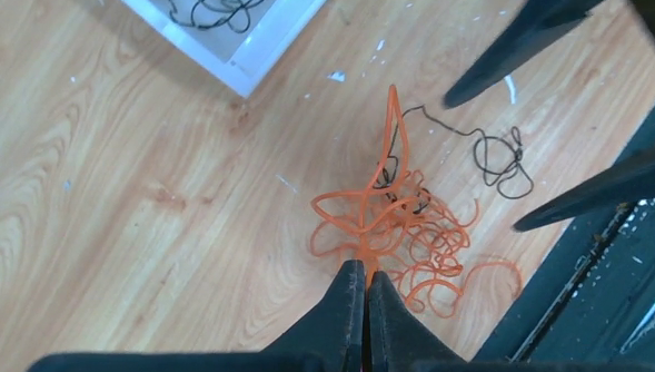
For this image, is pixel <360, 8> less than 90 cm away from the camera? yes
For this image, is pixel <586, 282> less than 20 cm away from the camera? no
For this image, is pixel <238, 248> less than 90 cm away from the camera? yes
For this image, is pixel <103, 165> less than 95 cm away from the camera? yes
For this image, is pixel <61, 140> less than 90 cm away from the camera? yes
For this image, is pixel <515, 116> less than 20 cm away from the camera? no
